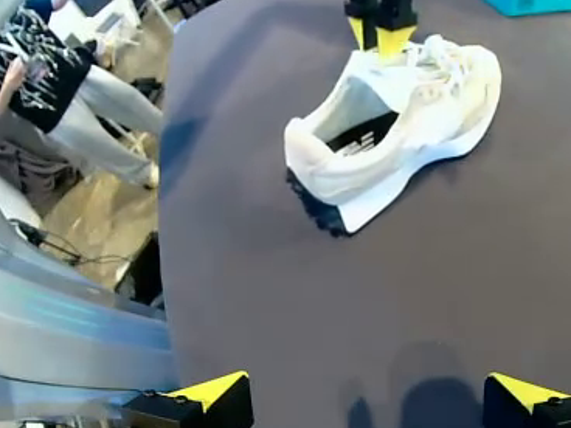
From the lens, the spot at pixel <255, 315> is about 0.337 metres away.
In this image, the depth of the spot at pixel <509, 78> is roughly 0.340 metres.
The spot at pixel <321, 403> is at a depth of 0.269 metres.
